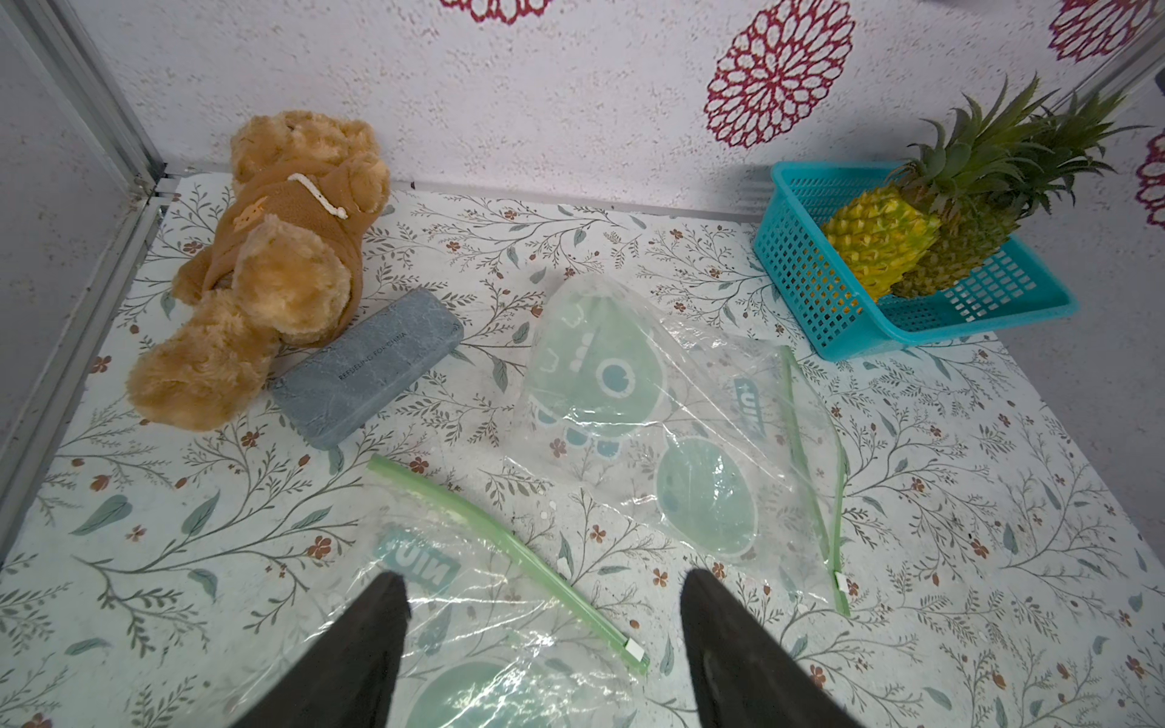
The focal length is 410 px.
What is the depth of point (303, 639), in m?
0.285
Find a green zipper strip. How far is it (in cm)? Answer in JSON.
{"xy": [382, 466], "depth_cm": 34.6}
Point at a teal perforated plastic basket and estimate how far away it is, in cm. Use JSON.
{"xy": [1013, 294], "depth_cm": 55.8}
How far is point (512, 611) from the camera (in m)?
0.318
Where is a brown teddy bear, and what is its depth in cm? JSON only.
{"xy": [273, 284], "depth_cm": 23.8}
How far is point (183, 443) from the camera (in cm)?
33.5
